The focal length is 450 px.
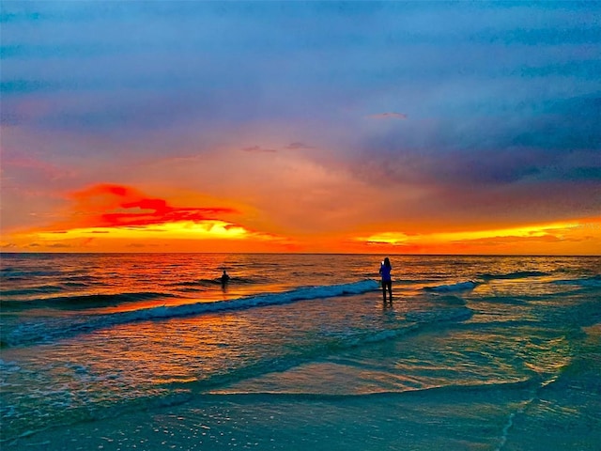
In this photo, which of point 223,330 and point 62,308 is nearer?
point 223,330

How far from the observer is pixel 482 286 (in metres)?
41.3

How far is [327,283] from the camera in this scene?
4266 centimetres

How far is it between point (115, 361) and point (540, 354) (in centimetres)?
1075

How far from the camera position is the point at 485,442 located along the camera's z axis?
6.20 meters

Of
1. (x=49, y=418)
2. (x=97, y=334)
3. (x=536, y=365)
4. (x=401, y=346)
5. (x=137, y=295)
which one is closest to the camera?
(x=49, y=418)

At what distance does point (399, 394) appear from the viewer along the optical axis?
8320 mm

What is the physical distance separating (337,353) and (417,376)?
8.67ft

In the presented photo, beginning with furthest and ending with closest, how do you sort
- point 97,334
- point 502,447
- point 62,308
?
point 62,308, point 97,334, point 502,447

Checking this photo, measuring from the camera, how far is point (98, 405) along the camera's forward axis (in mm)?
7902

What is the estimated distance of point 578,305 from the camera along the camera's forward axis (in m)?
23.2

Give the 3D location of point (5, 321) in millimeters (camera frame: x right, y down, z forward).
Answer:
(-11957, 3897, 18281)

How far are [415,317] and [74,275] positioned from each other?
4099 cm

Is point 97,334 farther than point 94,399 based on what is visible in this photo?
Yes

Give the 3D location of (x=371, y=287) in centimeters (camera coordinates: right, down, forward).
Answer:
(602, 522, 3834)

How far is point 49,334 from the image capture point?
49.7ft

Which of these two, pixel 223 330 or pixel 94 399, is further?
pixel 223 330

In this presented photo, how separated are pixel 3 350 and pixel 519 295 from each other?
28581 millimetres

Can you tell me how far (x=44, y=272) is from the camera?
5141cm

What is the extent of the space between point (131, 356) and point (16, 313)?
43.5 feet

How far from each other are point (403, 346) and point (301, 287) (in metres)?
24.0

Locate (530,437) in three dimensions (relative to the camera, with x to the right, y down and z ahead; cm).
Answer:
(325, 300, 640)

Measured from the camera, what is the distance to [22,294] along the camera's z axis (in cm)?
2977
